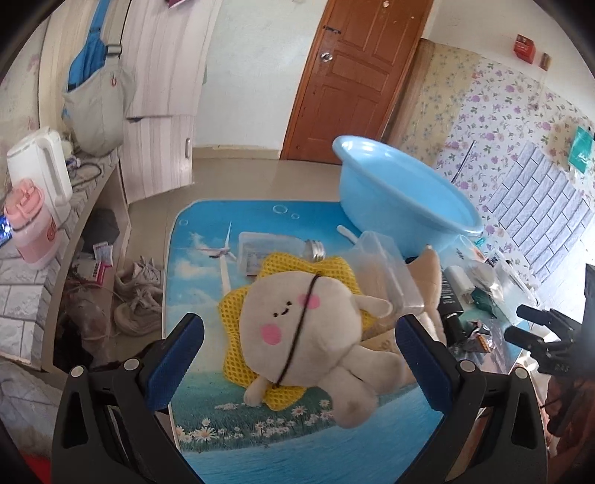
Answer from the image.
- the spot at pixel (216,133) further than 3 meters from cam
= no
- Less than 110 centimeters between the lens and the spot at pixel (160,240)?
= yes
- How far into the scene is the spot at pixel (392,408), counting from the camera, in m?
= 0.141
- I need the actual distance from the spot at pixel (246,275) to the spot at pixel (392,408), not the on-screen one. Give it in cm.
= 17.7
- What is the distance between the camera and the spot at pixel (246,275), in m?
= 0.209
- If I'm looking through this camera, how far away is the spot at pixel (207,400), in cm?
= 12.1
